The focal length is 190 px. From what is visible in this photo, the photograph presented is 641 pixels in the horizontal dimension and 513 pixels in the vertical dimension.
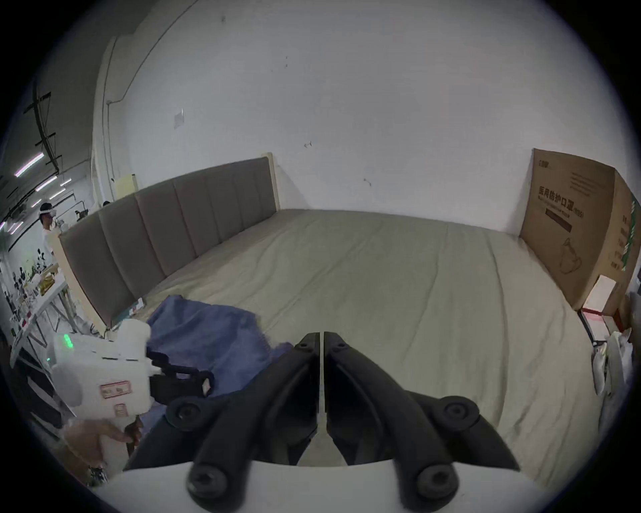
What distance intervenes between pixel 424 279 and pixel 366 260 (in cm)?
18.4

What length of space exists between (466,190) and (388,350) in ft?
2.904

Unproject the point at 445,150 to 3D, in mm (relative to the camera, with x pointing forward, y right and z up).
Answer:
(678, 592, 504)

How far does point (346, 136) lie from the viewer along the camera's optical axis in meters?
0.847

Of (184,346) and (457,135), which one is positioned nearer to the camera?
(184,346)

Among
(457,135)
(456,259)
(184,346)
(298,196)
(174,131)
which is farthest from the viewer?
(174,131)

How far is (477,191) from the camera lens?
69.3 centimetres

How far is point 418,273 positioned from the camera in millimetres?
487

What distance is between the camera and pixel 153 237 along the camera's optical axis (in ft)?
1.690

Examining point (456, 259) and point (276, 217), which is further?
point (276, 217)

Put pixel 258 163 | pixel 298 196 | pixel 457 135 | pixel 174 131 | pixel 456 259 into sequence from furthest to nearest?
1. pixel 174 131
2. pixel 298 196
3. pixel 258 163
4. pixel 457 135
5. pixel 456 259

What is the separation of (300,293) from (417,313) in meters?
0.279

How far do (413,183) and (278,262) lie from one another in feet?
2.457

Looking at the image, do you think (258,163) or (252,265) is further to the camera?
(258,163)

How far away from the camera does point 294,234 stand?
0.800 metres

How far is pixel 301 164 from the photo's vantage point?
3.357 feet

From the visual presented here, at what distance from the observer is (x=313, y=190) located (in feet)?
3.546

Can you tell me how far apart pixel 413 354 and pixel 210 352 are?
1.292 feet

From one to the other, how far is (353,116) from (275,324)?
0.973 m

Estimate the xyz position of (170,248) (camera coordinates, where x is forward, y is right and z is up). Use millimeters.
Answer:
(588, -581, 32)

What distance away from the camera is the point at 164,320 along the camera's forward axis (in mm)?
362

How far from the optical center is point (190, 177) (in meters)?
0.616

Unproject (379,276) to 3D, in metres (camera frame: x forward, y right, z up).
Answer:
(0.496, 0.161, -0.053)
